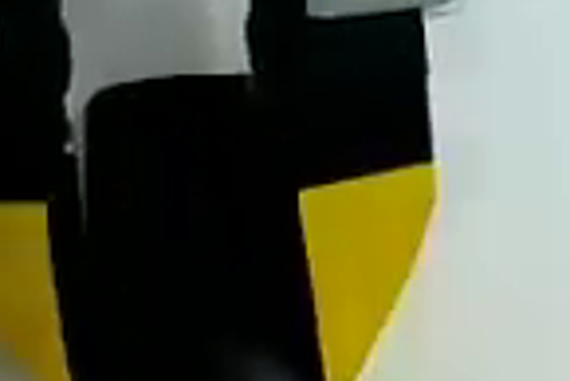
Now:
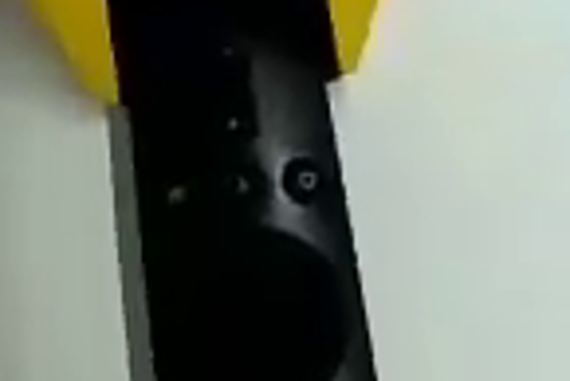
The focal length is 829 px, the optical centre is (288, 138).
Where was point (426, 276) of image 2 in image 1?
out of view
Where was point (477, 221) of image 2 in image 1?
out of view
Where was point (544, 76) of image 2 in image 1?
out of view
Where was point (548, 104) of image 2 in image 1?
out of view
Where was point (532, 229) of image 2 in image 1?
out of view
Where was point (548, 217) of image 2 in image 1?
out of view
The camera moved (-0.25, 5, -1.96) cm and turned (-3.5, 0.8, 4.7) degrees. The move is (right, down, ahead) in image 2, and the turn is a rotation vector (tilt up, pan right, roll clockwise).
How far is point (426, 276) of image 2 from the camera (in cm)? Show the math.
Same point in image 1: out of view, so can't triangulate
Depth by eye ~ 16.6 cm
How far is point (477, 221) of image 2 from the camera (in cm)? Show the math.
Same point in image 1: out of view, so can't triangulate
Depth by eye ~ 17.0 cm
